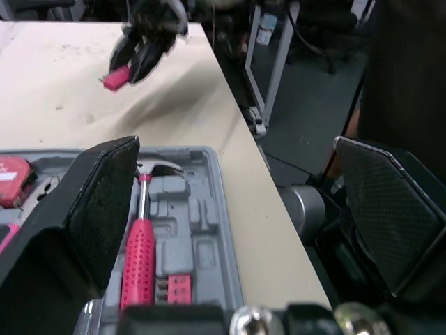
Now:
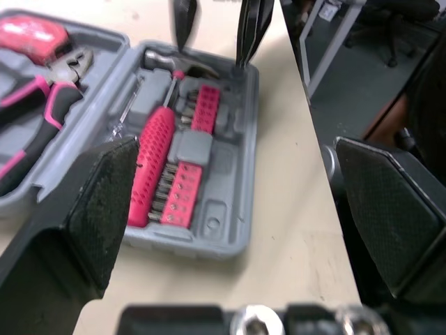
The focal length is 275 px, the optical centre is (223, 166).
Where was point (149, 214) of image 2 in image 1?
out of view
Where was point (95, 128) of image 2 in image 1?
hidden
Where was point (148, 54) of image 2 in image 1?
hidden
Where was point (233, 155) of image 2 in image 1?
[213, 246]
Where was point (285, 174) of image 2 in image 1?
[264, 247]
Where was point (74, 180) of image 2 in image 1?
on the gripper
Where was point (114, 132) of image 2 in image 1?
hidden
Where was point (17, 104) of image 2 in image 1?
out of view
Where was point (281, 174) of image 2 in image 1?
[260, 248]
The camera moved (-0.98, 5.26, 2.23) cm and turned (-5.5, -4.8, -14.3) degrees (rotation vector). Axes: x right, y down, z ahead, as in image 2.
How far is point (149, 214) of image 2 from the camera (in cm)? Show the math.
Same point in image 1: out of view, so can't triangulate
Depth ≈ 16.0 cm
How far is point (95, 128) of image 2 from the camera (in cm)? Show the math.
Same point in image 1: hidden, so can't triangulate
Depth ≈ 19.5 cm
